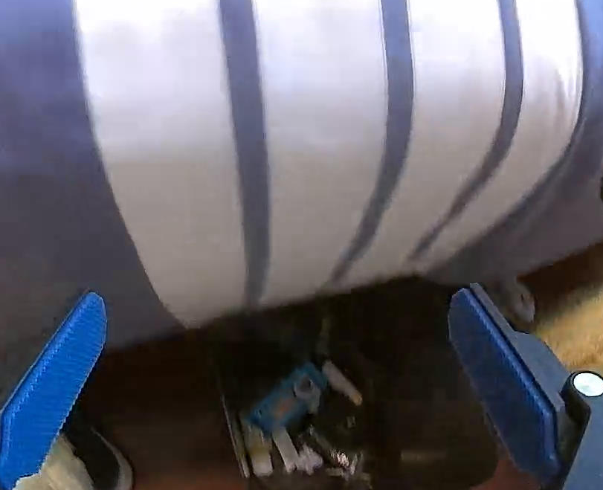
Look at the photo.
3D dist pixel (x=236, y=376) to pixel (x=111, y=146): 42.0 cm
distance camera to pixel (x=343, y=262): 25.1 cm
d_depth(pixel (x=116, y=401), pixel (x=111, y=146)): 35.1 cm
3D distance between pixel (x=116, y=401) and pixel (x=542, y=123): 50.2 cm
